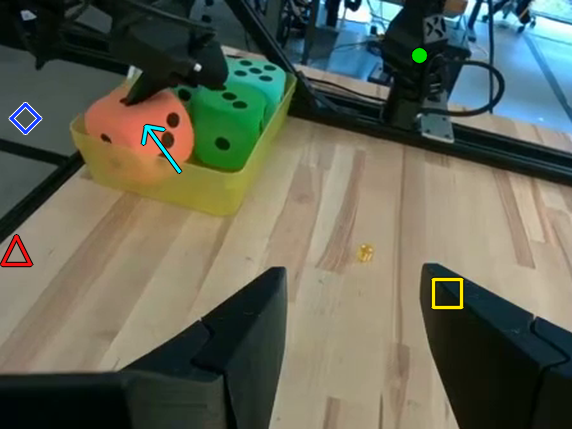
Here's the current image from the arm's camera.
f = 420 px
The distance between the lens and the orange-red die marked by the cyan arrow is 16.5 in.
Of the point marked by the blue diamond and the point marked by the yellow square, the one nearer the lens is the point marked by the yellow square.
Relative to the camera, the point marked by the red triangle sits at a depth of 15.6 in.
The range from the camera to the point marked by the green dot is 20.4 in.
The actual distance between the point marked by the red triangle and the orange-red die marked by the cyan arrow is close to 6.4 in.
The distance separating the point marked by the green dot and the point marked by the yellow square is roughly 19.9 in.
